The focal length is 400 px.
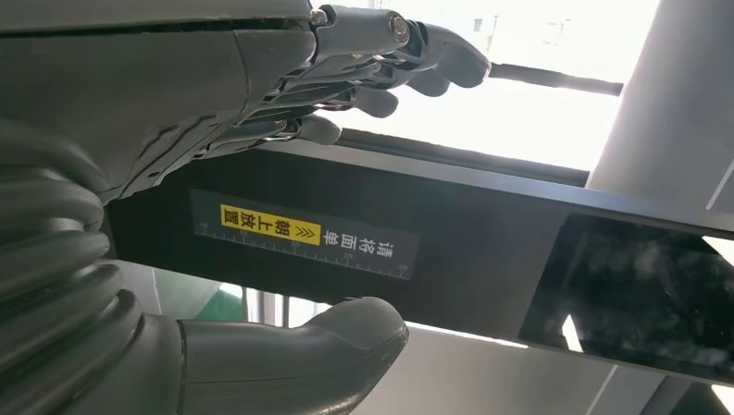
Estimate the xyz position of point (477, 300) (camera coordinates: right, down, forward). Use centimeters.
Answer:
(8.9, 7.6, 31.9)

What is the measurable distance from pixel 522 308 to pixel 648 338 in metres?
0.099

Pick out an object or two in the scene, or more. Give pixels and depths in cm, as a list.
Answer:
- glossy black scanner post [497, 265]: 30.2 cm

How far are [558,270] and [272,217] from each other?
225 mm

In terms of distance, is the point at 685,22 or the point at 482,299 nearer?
the point at 482,299

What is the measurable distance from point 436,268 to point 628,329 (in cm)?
15.7

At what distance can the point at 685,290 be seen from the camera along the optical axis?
28.2 centimetres

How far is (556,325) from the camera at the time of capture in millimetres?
314

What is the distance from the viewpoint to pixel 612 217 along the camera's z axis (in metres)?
0.271

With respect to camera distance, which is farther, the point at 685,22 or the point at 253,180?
the point at 685,22

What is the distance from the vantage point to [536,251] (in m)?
0.292

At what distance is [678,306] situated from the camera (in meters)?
0.287

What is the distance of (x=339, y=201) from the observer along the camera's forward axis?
0.305 metres

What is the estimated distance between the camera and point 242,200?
322 mm

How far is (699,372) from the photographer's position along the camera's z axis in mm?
304

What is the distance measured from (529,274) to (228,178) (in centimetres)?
24.5

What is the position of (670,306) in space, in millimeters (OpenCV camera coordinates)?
(226, 74, 289)
